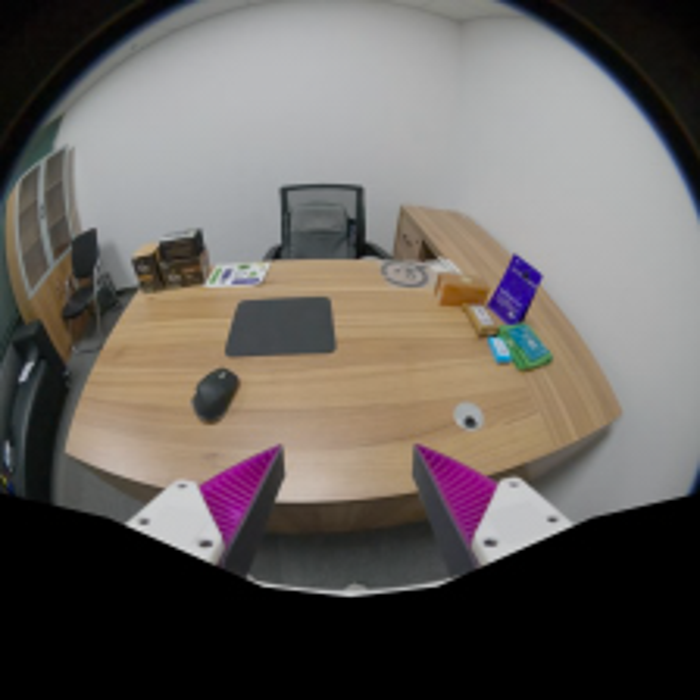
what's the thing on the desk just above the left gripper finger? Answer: It's a black computer mouse.
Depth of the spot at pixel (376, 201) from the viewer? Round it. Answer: ~70 inches
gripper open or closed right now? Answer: The gripper is open, with a wide gap between its two fingers.
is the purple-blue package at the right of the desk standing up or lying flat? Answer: It's standing upright, leaning back a bit.
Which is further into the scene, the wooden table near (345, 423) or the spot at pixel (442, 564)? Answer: The spot at pixel (442, 564)
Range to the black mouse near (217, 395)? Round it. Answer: ~18 inches
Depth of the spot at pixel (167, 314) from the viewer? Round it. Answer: ~26 inches
